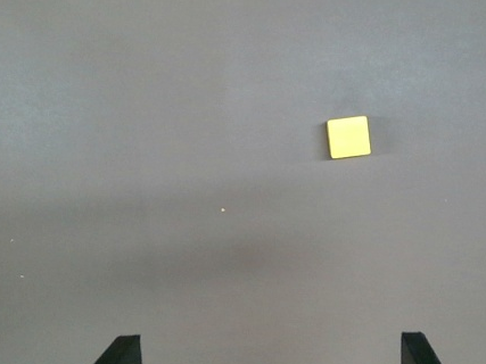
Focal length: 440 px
Do you know how wide the block at (348, 139) is, in centimetres?
5.4 cm
Can you tell how far the block at (348, 139) is from the camera, in centimetres?
57.0 cm
